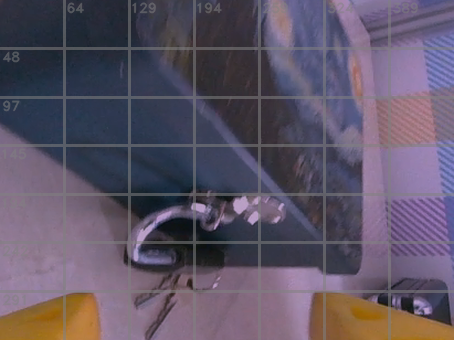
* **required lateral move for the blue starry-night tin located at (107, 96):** left
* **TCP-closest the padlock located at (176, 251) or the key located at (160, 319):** the padlock
